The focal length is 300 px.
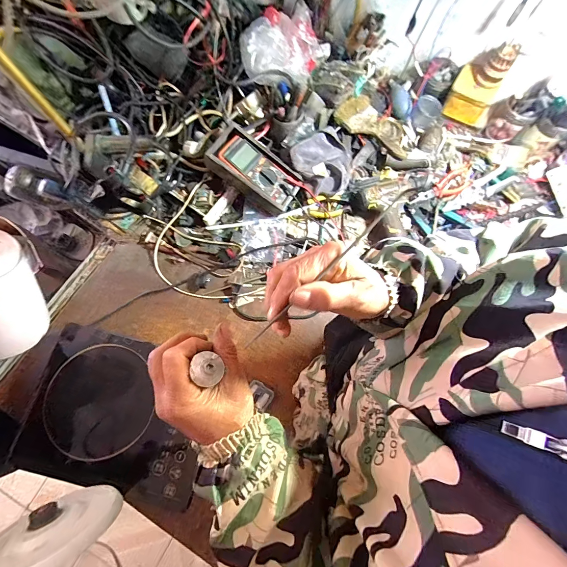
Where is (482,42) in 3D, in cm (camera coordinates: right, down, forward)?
(50.0, -60.5, 75.6)

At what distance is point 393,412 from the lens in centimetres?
25.8

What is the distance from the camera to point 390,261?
0.320 m

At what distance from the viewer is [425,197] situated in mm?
742

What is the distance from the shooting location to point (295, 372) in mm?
670

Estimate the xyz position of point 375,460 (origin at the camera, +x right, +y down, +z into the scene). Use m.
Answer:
(0.083, 0.159, 0.271)

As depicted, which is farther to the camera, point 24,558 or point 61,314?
point 61,314

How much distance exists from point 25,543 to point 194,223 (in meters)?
0.603

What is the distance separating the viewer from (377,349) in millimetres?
363

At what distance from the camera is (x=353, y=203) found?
0.735m

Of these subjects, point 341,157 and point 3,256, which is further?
point 341,157

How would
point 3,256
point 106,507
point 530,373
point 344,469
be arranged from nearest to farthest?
1. point 530,373
2. point 344,469
3. point 106,507
4. point 3,256

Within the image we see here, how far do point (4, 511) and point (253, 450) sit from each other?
180.4cm

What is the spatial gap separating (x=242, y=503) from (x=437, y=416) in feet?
0.583

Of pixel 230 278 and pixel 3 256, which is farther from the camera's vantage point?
pixel 230 278

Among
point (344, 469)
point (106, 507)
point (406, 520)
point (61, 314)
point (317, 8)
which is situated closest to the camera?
point (406, 520)

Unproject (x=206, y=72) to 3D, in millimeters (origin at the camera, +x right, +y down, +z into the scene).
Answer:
(-196, -534, 762)

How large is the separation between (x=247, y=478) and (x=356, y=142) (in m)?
0.796

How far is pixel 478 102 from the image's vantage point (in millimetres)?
778

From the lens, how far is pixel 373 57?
32.88 inches

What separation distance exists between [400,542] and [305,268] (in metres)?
0.218

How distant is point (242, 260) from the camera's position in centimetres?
71.9

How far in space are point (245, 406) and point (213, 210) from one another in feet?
1.788
